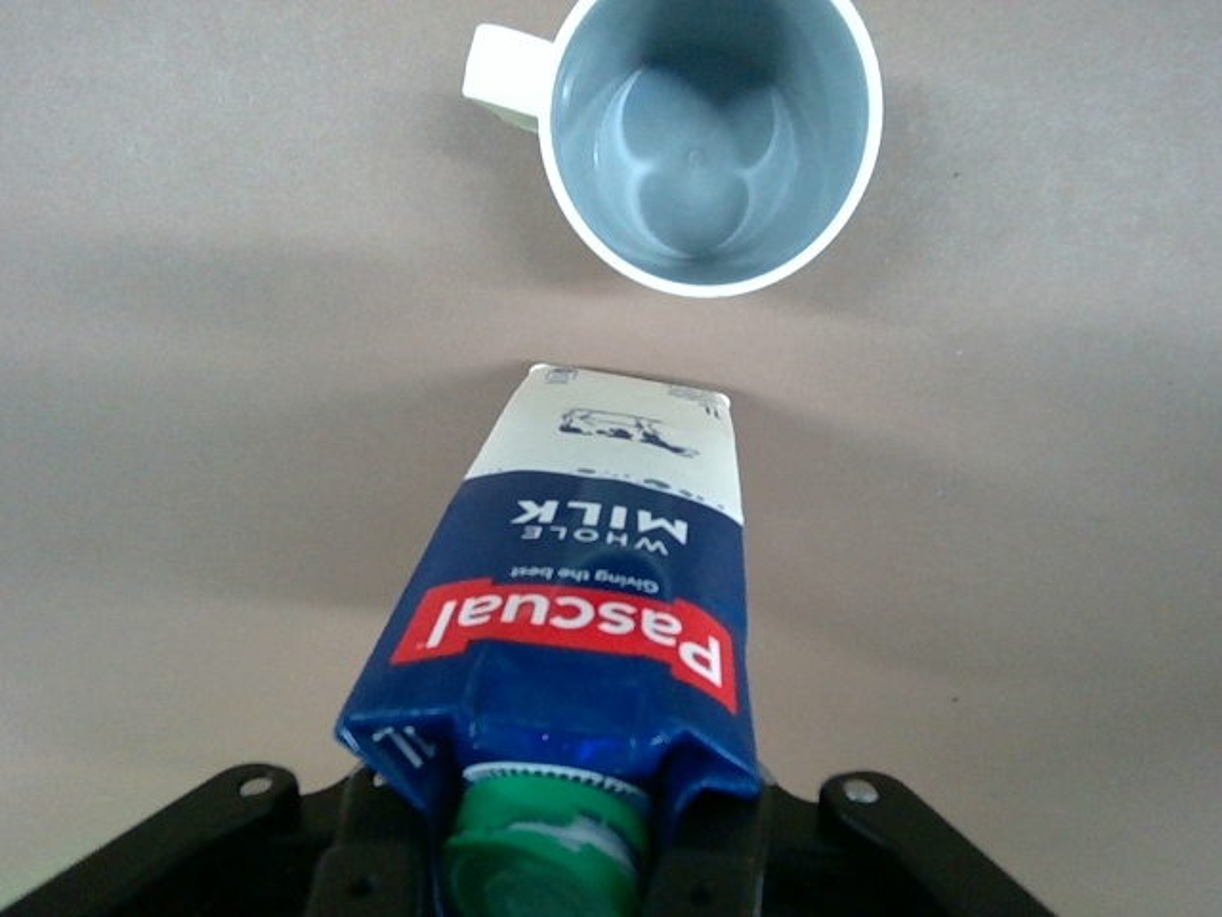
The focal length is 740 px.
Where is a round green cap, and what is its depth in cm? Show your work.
Position in the image: (541, 833)
Endpoints: (447, 839), (648, 839)
Size in the image = 648 - 447 = 201 px
Physical size ≈ 2.6 cm
Distance from the camera = focal length × physical size / size in the image = 740 × 2.6 / 201 = 9.6 cm
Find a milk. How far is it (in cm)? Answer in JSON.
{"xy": [583, 612], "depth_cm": 11.9}
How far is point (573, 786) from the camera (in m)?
0.099
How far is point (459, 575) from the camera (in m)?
0.129
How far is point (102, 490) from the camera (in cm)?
32.3
